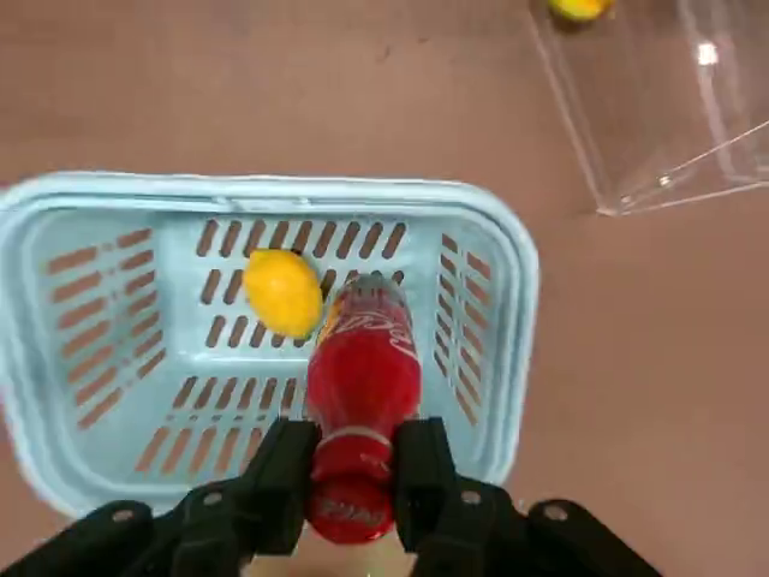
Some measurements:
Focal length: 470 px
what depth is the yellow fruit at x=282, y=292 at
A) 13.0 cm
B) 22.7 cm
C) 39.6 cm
C
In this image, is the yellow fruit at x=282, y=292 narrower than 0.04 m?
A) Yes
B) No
B
